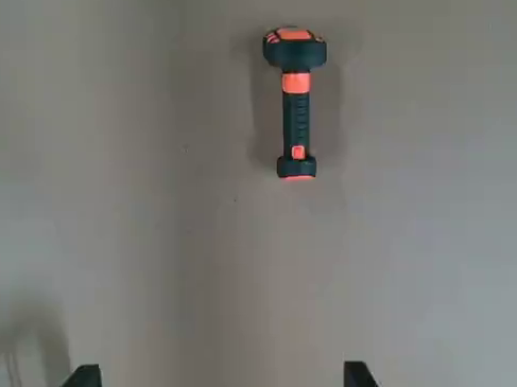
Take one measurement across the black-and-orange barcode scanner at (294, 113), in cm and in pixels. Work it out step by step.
True size ≈ 17.8 cm
Edge pixels: (294, 27), (294, 179)
Apparent size = 179 - 27 = 152 px
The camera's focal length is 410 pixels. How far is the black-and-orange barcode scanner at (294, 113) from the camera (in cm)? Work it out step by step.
Distance from the camera = focal length * true size / apparent size = 410 * 17.8 / 152 = 48.0 cm
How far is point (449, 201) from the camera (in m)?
0.564
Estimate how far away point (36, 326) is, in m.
0.602
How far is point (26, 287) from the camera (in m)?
0.592
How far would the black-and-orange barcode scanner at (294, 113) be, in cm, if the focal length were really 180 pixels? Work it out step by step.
Distance from the camera = focal length * true size / apparent size = 180 * 17.8 / 152 = 21.1 cm
